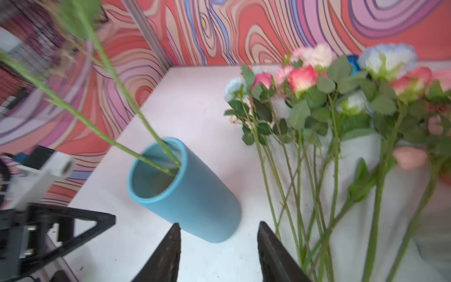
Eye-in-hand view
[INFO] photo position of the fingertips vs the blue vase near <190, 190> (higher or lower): lower
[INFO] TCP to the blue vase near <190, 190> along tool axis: 63mm
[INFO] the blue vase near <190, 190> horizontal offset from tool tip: 30mm to the left
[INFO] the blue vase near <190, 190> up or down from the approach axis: down
